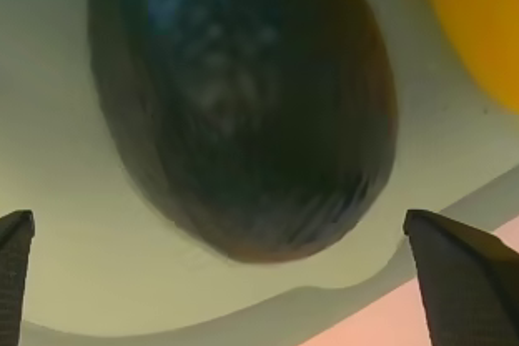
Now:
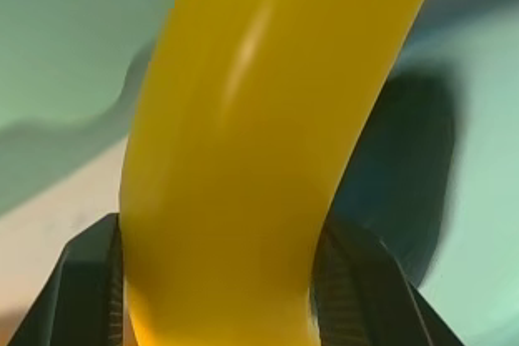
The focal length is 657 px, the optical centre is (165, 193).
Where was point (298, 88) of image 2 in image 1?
out of view
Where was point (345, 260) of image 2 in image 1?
on the gripper
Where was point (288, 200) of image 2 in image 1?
out of view
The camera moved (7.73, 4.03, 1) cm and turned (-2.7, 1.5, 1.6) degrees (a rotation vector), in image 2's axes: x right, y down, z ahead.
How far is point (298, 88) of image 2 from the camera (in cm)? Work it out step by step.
Same point in image 1: out of view, so can't triangulate
Depth ≈ 9.8 cm
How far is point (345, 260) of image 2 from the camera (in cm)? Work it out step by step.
Same point in image 1: it moves with the camera, so can't triangulate
Depth ≈ 10.4 cm
